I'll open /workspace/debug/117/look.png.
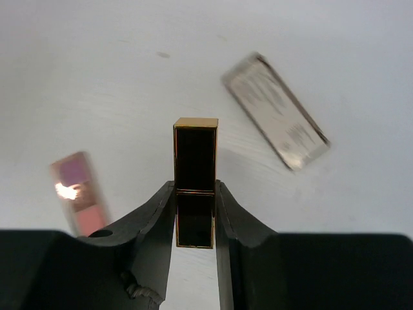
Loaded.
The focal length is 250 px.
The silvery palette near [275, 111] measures 5 cm across.
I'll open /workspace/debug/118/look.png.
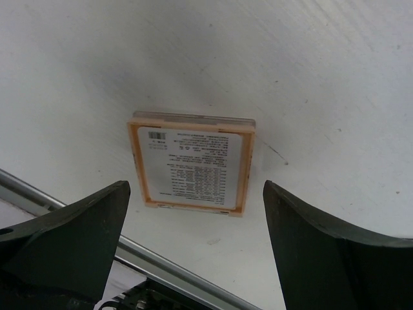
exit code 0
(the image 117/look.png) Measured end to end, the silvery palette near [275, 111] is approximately 14 cm.
